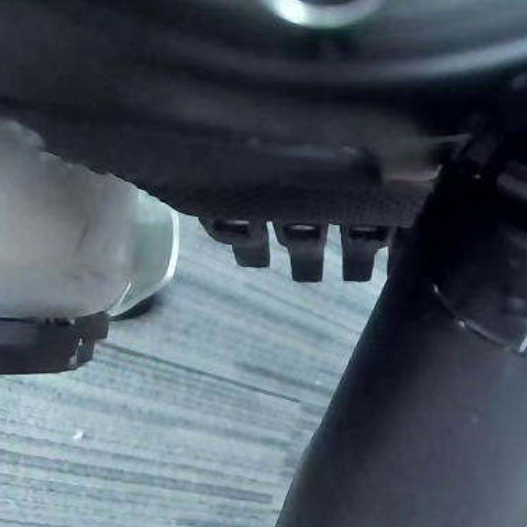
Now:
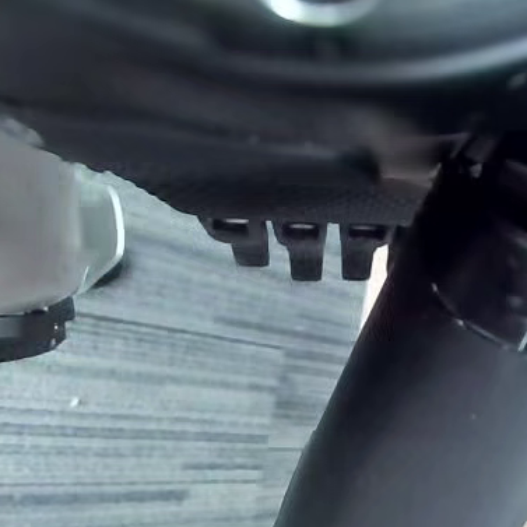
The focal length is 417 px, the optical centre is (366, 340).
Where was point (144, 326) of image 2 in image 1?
[165, 363]
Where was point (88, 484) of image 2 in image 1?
out of view
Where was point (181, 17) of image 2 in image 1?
on the gripper
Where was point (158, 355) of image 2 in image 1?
[173, 395]
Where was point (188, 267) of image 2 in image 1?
[217, 309]
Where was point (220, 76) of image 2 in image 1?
on the gripper
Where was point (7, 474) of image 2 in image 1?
out of view
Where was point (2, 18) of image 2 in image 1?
on the gripper
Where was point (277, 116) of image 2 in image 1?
on the gripper
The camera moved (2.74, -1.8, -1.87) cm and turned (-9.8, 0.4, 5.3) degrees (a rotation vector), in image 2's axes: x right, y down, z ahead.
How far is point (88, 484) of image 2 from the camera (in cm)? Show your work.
Match in image 1: out of view, so can't triangulate
Depth by eye ≈ 46.8 cm
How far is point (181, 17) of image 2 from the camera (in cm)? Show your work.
Match in image 1: it moves with the camera, so can't triangulate
Depth by eye ≈ 3.6 cm
